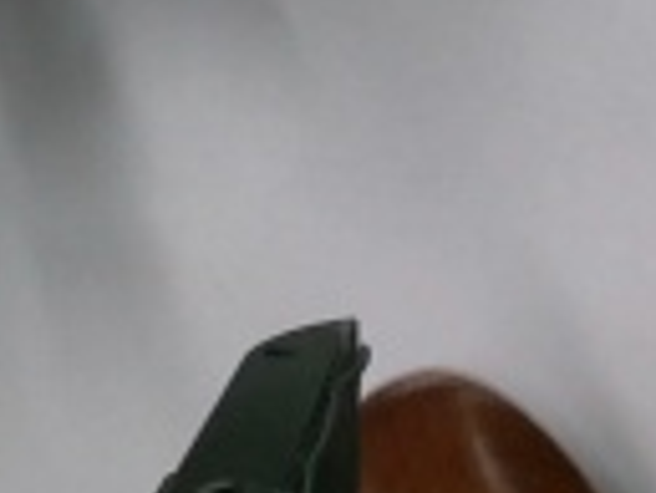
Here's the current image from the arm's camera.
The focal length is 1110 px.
Question: Could you estimate how far pixel column 114, row 287 is from the camera? Reply in plain English.
Answer: It's about 189 mm away.

Question: how about pixel column 414, row 404, is it farther than 57 mm from the camera
Reply YES or NO.
Answer: YES

Question: Depth to pixel column 302, row 271, please. Reply in plain English.
Answer: Its depth is about 178 mm.

Question: checking depth order, pixel column 516, row 459 or pixel column 22, row 449 nearer the camera? Reply in plain English.
Answer: Pixel column 516, row 459, it seems.

Question: Length of the straight line joining pixel column 592, row 7 and pixel column 302, row 271? Reply in plain English.
Answer: About 68 mm, straight-line.

Question: distance from camera to pixel column 592, row 7? Reply in plain English.
Answer: Pixel column 592, row 7 sits about 190 mm away.

Question: Pixel column 256, row 48 — depth? Reply in plain English.
Answer: I'd say 211 mm.

